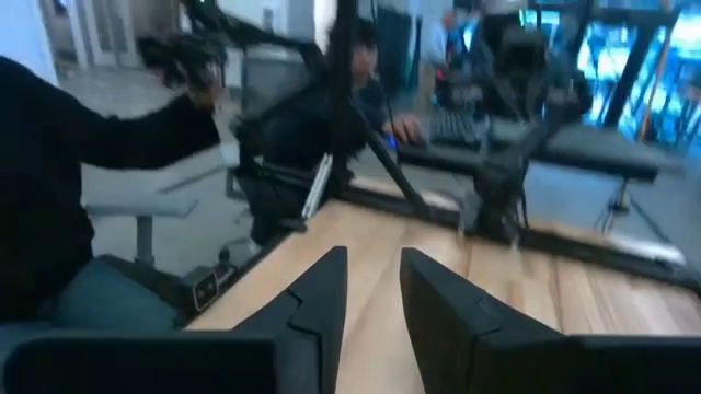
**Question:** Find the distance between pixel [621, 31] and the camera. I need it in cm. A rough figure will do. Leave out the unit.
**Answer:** 117

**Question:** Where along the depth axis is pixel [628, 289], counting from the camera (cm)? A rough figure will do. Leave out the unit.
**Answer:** 62

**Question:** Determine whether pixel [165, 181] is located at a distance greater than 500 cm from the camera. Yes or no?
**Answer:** no

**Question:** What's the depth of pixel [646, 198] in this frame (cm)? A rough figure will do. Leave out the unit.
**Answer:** 338

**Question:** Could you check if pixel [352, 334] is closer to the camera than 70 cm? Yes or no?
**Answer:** yes

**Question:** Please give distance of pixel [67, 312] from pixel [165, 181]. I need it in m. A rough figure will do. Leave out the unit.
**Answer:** 2.13

